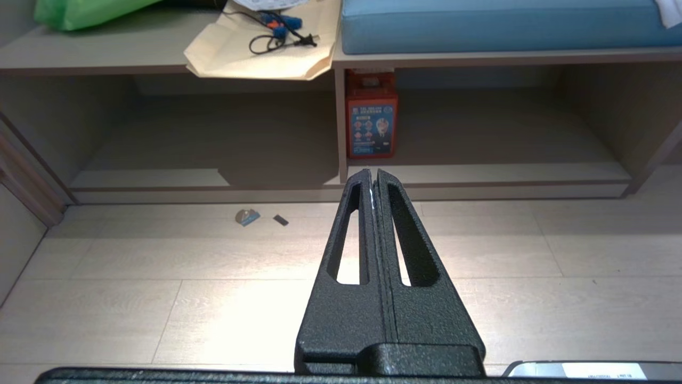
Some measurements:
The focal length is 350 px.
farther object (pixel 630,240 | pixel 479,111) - Pixel 479,111
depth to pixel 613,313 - 758mm
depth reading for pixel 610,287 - 799mm
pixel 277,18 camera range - 792mm
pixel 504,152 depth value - 1020mm
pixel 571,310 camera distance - 764mm
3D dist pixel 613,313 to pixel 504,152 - 481mm
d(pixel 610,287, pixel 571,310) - 125mm
